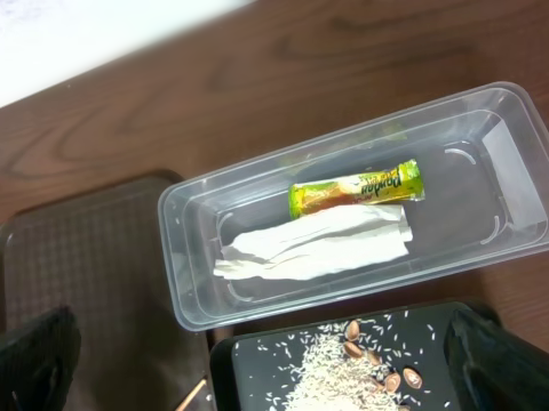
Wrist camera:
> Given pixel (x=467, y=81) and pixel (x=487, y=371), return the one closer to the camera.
Pixel (x=487, y=371)
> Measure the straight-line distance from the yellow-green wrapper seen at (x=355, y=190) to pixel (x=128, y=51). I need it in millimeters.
366 mm
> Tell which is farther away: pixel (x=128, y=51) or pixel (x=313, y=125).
Pixel (x=128, y=51)
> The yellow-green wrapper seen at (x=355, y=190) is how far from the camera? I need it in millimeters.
372 mm
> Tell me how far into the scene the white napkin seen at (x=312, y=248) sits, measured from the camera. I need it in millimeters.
370 mm
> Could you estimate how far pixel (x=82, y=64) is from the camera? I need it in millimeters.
502 mm
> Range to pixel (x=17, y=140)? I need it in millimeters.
524 mm
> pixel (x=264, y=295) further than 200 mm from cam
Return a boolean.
True
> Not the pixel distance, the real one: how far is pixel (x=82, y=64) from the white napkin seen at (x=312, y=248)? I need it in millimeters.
409 mm
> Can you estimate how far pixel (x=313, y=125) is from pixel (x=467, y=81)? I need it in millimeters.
164 mm
